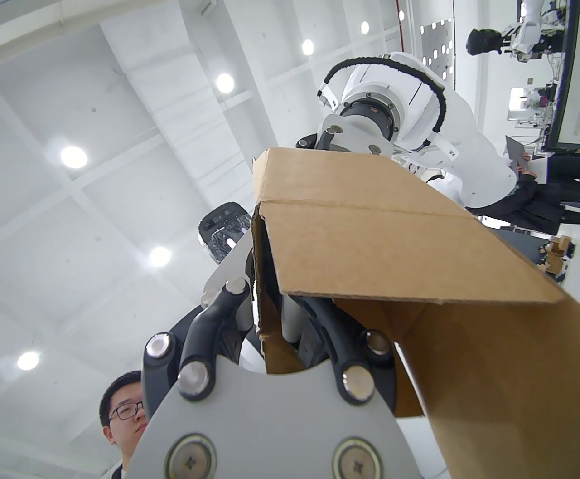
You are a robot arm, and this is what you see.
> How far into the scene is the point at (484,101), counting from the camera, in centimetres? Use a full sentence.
Seen from the camera, the point at (484,101) lies at a depth of 464.8 centimetres.
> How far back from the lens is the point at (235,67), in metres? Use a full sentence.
The point at (235,67) lies at roughly 3.632 metres from the camera.
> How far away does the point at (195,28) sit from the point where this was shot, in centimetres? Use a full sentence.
The point at (195,28) has a depth from the camera of 337.7 centimetres.
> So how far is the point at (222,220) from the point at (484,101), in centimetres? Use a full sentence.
The actual distance between the point at (222,220) and the point at (484,101) is close to 723.2 centimetres.
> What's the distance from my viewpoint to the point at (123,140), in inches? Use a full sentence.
The depth of the point at (123,140) is 108.9 inches.
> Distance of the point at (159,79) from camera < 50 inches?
no
